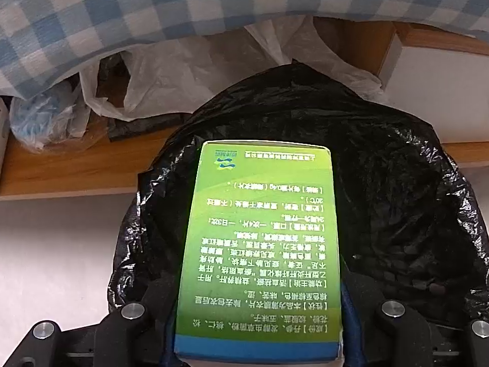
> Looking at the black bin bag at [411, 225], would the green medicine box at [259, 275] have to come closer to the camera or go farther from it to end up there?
farther
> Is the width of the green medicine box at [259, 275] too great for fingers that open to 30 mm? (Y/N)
Y
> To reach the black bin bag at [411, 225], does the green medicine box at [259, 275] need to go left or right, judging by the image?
right
